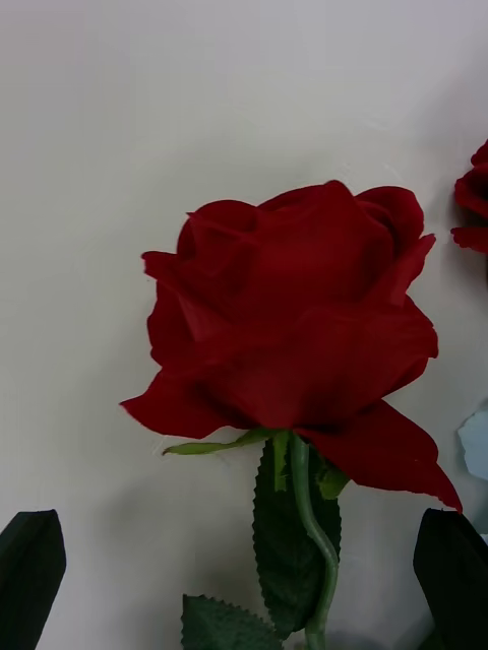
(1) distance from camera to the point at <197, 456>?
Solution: That's 14.6 centimeters.
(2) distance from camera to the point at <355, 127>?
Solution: That's 16.2 centimeters.
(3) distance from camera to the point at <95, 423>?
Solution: That's 14.1 centimeters.
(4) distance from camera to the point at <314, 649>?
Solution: That's 13.6 centimeters.
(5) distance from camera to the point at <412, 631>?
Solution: That's 15.5 centimeters.
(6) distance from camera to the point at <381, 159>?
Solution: That's 16.3 centimeters.
